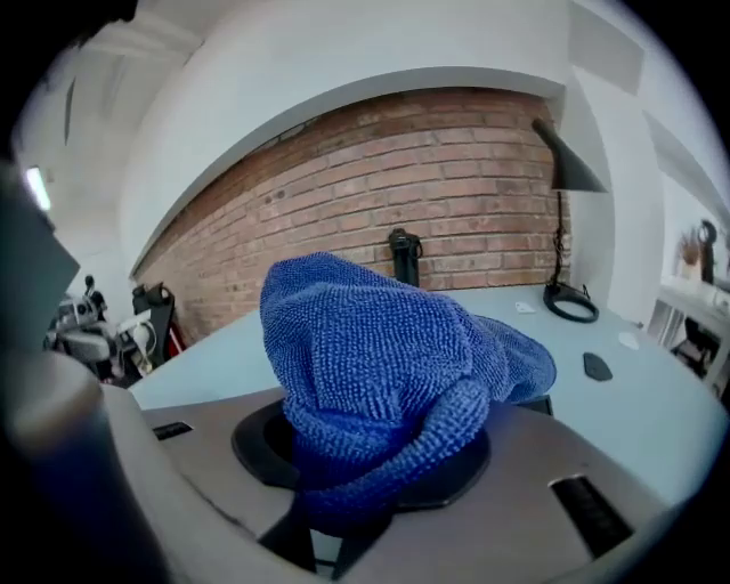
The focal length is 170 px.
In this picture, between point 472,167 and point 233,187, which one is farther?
point 233,187

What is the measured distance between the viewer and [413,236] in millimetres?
463

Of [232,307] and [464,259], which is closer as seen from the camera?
[464,259]

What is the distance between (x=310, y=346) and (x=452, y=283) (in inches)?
22.57

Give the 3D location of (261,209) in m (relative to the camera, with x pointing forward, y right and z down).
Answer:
(0.632, -0.439, -0.346)

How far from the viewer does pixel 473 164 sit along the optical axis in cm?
40.2

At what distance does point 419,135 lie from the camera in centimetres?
41.3

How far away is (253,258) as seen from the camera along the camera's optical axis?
2.371ft

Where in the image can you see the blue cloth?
[378,365]

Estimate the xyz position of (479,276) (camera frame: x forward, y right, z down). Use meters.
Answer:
(0.505, 0.379, -0.045)

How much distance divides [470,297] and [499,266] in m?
0.159

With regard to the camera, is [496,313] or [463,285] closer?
[496,313]

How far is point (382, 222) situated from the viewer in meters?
0.536

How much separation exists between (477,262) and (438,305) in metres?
0.544

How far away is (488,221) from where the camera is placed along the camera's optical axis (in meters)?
0.445

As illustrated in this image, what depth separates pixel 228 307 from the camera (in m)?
0.903

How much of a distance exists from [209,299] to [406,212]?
1328 millimetres

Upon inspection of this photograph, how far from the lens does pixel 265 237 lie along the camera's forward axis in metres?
0.671
